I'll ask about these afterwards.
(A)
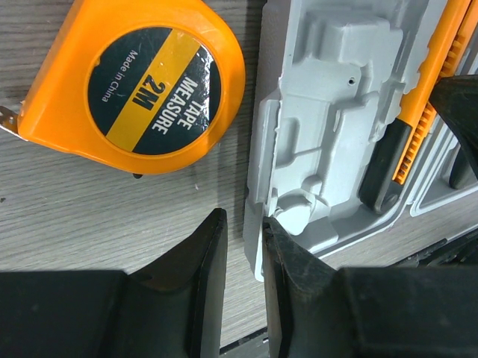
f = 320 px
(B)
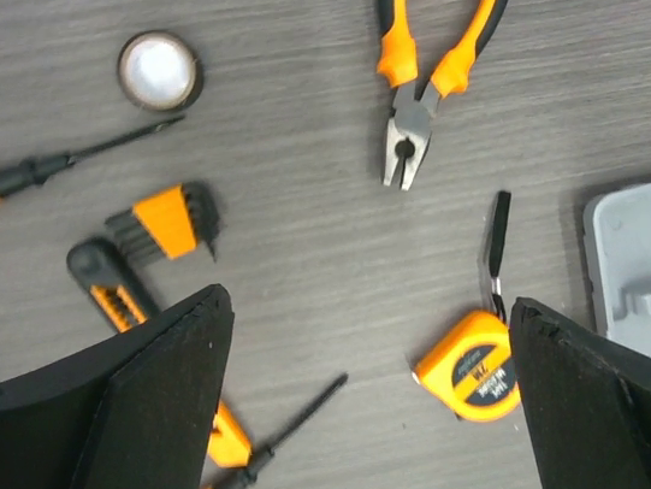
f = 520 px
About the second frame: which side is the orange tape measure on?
right
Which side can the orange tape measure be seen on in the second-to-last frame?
left
